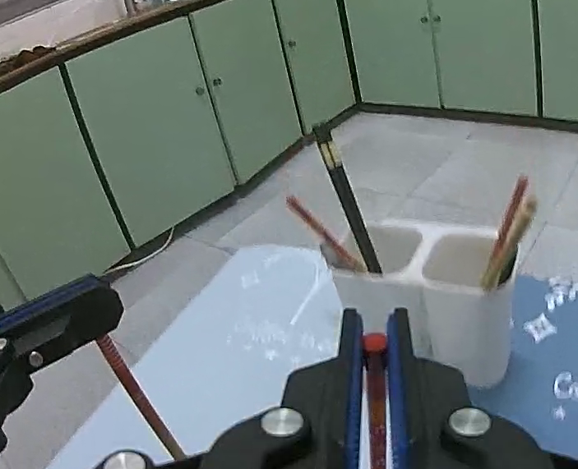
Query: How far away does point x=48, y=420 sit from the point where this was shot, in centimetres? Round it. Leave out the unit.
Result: 122
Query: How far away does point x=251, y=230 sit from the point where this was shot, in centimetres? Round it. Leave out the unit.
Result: 177
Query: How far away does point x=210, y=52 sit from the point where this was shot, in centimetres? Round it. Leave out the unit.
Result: 173
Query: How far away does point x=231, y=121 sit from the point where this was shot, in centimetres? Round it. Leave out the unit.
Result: 188
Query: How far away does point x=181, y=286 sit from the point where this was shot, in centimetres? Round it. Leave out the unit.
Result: 159
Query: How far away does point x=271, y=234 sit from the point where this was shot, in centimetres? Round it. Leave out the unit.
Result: 171
